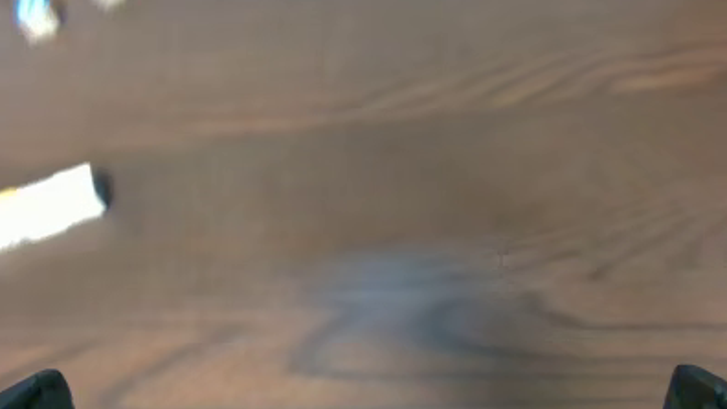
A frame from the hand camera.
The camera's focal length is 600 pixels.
Looking at the point at (48, 356) and the point at (617, 21), what sits nearer the lens is the point at (48, 356).
Ranking the point at (551, 378) and the point at (715, 406) by depth, the farther comes out as the point at (551, 378).
Depth comparison of the point at (278, 369) and the point at (171, 233): the farther is the point at (171, 233).
